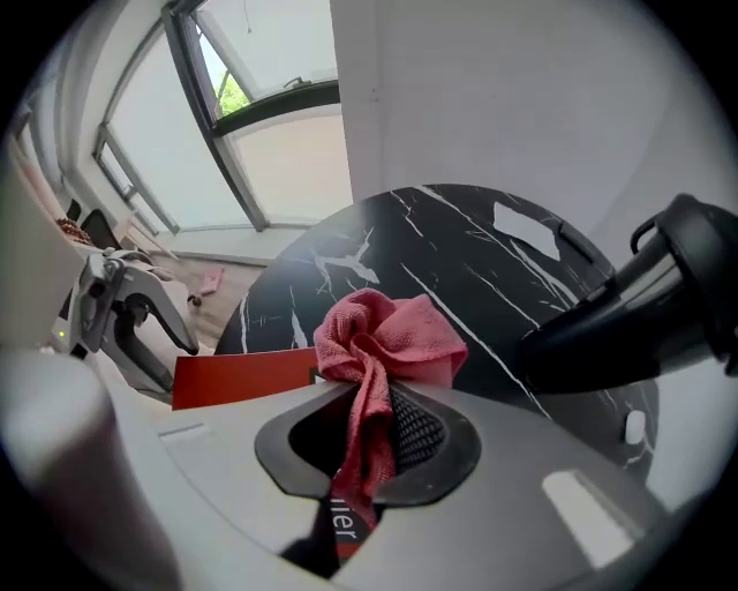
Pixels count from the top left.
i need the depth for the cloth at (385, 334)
Roughly 10.6 centimetres
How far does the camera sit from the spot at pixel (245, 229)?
Roughly 127.4 centimetres
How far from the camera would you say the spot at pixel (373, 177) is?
Roughly 51.8 centimetres
